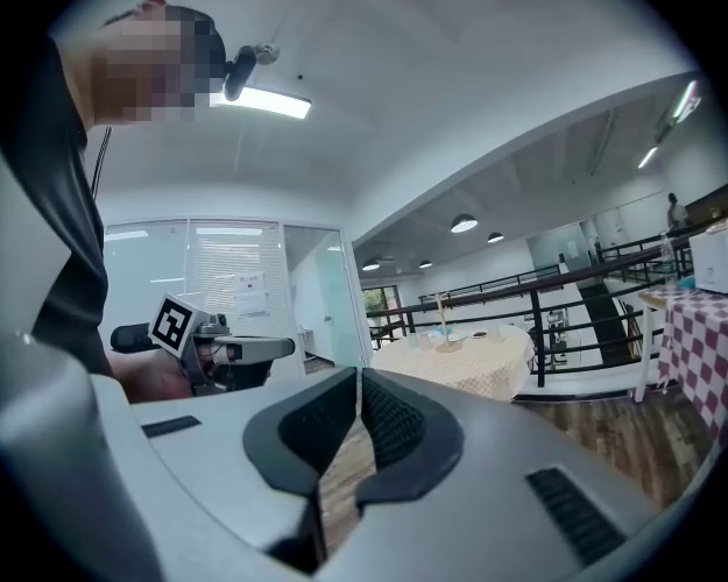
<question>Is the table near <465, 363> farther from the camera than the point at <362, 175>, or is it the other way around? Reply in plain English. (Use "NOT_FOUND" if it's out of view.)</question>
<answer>Of the table near <465, 363> and the point at <362, 175>, the more remote from the camera is the point at <362, 175>.</answer>
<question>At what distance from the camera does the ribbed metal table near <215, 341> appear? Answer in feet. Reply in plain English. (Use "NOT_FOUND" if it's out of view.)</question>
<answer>NOT_FOUND</answer>
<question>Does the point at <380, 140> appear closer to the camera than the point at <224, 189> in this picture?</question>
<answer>No</answer>
